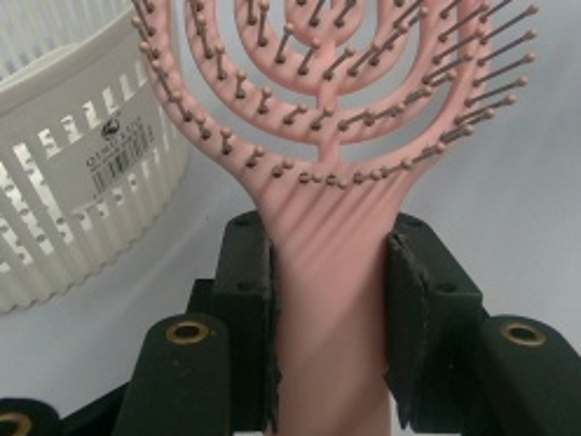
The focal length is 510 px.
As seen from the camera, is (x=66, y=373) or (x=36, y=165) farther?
(x=66, y=373)

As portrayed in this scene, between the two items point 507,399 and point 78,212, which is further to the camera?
point 78,212

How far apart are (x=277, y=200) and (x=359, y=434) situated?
44mm

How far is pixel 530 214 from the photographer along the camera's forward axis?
0.787 feet

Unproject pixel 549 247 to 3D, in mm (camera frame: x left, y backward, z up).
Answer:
(-115, -229, -13)

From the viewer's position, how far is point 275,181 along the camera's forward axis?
88 mm

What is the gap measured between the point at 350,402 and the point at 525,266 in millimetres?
163

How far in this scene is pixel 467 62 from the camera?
0.084 meters

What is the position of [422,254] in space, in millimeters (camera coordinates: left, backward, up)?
(-22, -86, -6)

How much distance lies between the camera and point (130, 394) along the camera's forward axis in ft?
0.190

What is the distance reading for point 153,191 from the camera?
8.41 inches

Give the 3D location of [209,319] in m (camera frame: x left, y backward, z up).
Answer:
(0.012, -0.073, -0.015)

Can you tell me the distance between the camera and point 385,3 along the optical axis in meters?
0.084

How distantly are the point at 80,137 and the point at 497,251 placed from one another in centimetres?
17.7

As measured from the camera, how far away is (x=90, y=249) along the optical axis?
195mm

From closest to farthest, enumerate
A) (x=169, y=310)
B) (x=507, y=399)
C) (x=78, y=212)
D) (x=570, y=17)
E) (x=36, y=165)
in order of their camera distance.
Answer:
(x=507, y=399), (x=36, y=165), (x=78, y=212), (x=169, y=310), (x=570, y=17)

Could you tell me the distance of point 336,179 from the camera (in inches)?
3.39

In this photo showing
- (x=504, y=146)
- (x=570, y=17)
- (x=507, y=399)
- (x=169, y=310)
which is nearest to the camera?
(x=507, y=399)

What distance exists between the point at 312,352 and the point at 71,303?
15.1 cm

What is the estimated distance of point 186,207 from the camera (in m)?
0.239

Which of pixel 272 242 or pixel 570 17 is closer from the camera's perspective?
pixel 272 242

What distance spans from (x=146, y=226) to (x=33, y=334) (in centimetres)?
6.2
